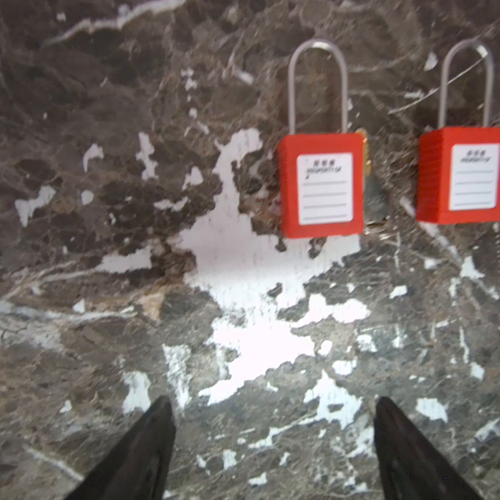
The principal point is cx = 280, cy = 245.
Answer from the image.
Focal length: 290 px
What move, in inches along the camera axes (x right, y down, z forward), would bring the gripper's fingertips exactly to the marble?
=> (-3.6, -1.5, 2.0)
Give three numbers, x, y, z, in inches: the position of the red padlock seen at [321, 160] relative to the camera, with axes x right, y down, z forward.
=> (0.9, -1.5, 5.3)
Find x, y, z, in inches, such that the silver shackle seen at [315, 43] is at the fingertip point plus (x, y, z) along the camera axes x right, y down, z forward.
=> (0.8, -5.5, 1.7)
